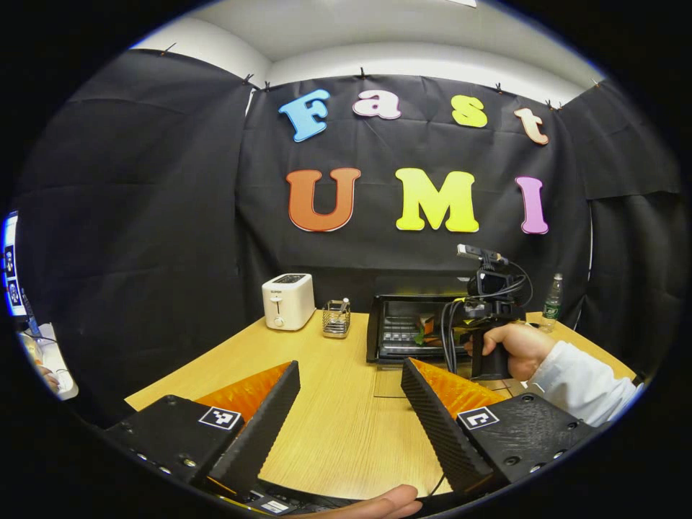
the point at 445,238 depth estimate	795 mm.
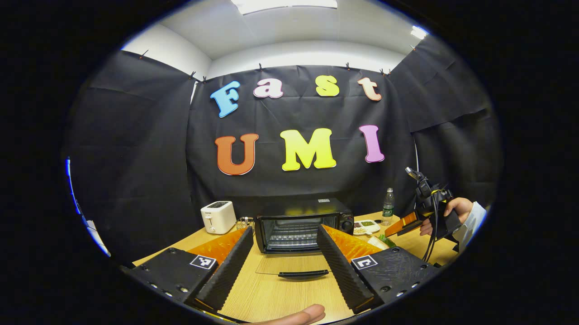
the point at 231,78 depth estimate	945 mm.
